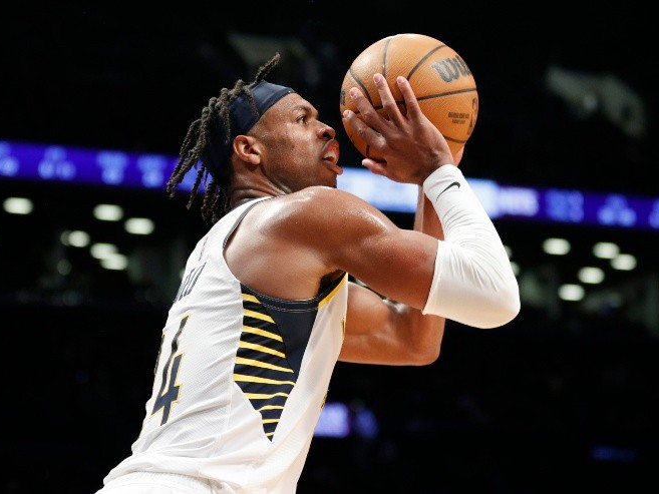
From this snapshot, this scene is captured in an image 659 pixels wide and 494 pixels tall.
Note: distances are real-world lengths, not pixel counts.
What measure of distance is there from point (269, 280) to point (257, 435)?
0.47 meters

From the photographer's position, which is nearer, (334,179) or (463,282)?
(463,282)

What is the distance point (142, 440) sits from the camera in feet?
10.1

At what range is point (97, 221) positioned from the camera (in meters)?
14.4

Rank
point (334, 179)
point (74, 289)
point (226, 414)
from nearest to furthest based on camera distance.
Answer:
point (226, 414) < point (334, 179) < point (74, 289)

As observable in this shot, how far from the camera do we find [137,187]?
12.9 metres

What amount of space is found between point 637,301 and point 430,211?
575 inches

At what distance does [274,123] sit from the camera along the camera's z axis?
3.72 m

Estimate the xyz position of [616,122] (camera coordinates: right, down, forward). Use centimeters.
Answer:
(454, -197, 1605)

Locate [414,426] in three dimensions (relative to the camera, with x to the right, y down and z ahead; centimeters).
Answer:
(113, 238, 1343)

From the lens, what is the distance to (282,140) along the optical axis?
12.1 ft

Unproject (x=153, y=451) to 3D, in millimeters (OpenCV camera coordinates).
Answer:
(-519, 605, 2994)

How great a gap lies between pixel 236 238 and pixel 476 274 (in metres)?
0.78

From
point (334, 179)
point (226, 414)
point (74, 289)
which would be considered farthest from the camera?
point (74, 289)

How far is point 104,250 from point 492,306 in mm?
12370

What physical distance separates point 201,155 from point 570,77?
46.9 ft

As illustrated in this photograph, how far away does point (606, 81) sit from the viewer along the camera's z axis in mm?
17209

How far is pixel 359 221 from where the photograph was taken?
10.1 feet

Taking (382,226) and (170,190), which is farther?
(170,190)

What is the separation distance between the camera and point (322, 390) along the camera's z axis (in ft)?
10.6

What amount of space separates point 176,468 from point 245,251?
2.31ft

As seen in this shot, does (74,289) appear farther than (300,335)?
Yes

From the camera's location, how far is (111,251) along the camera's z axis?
48.9 ft
